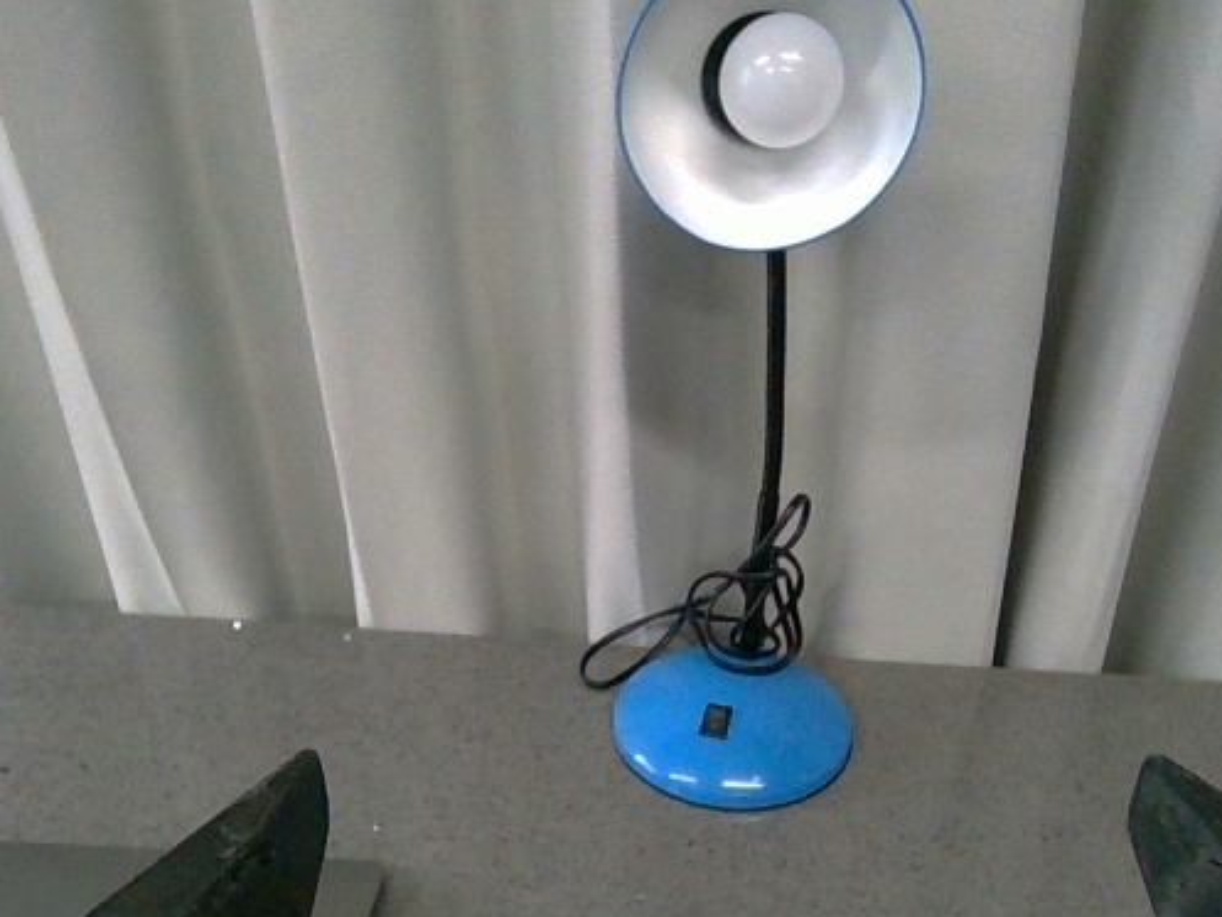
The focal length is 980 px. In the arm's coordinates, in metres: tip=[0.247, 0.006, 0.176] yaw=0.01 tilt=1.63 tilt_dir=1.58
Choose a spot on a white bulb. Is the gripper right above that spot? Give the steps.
White bulb: at (780, 79)
Where the gripper would land: below the image
Gap right in the image ≈ 0.049 m
Gap up in the image ≈ 0.333 m
Image right, in the arm's axes = (cos(yaw), sin(yaw)) = (cos(0.01), sin(0.01)) = (1.000, 0.010)
Image up, in the arm's axes = (-sin(yaw), cos(yaw)) = (-0.010, 1.000)
Move = gap right × image right + gap up × image up = 0.049 × (1.000, 0.010) + 0.333 × (-0.010, 1.000) = (0.046, 0.333) m
Target = tip + move = (0.247, 0.006) + (0.046, 0.333) = (0.293, 0.339) m
Length of the move = √(0.046² + 0.333²) = 0.336 m
Lined up (within 0.02 m)? 0.336 ≥ 0.02, so no
